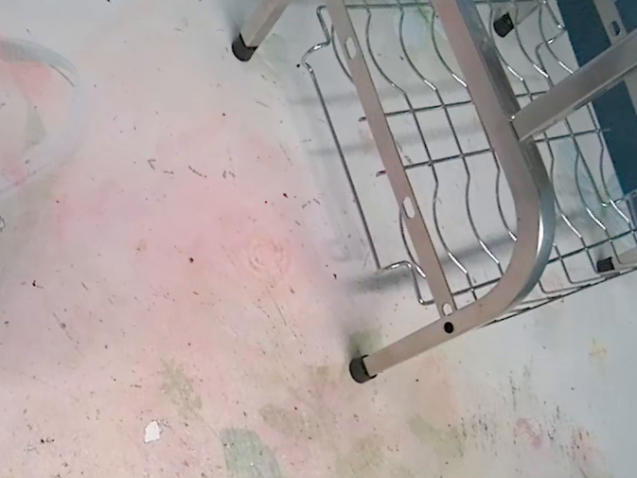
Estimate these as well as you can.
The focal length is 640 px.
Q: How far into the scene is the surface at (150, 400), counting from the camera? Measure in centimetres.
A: approximately 33.1 centimetres
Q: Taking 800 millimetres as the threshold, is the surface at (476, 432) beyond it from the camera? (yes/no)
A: no
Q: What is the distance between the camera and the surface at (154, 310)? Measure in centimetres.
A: approximately 35.4 centimetres
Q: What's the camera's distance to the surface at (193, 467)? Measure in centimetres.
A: approximately 33.2 centimetres
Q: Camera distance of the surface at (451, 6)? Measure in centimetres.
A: approximately 35.1 centimetres
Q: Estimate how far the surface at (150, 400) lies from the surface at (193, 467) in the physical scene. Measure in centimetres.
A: approximately 4.2 centimetres
